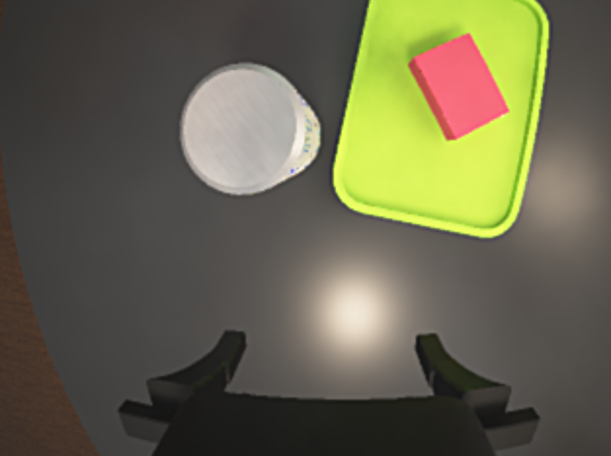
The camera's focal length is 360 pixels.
Shift needed to aim at the can seen at [246, 129], excluding any forward motion? In inches, please. Use signs: + is right and up.
(-1.6, 3.0)
What's the distance from my viewpoint to the block seen at [457, 86]? In inches, please.
10.0
closest to fingertips? the spot at [219, 184] / the spot at [397, 75]
spot at [219, 184]
Camera distance of the can seen at [246, 129]? In inches, please.
6.7
